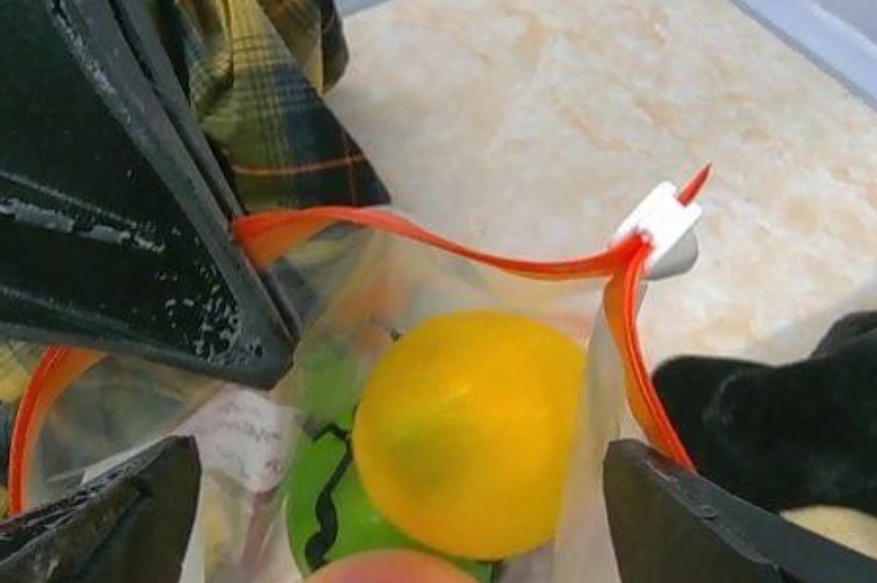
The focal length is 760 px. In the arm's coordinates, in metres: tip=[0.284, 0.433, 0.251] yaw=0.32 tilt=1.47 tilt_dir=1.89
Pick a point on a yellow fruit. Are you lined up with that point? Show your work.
Yellow fruit: pixel (467, 412)
Spot straight below the gripper: (403, 551)
Gap right in the picture ≈ 0.015 m
Gap up in the picture ≈ 0.024 m
Picture right, in the arm's axes = (cos(yaw), sin(yaw)) = (cos(0.32), sin(0.32)) = (0.949, 0.315)
Picture up, in the arm's axes = (-sin(yaw), cos(yaw)) = (-0.315, 0.949)
Move = gap right × picture right + gap up × picture up = 0.015 × (0.949, 0.315) + 0.024 × (-0.315, 0.949) = (0.007, 0.028) m
Goal = tip + move = (0.284, 0.433) + (0.007, 0.028) = (0.291, 0.461) m
Length of the move = √(0.007² + 0.028²) = 0.029 m
Lined up (within 0.02 m)? 0.029 ≥ 0.02, so no
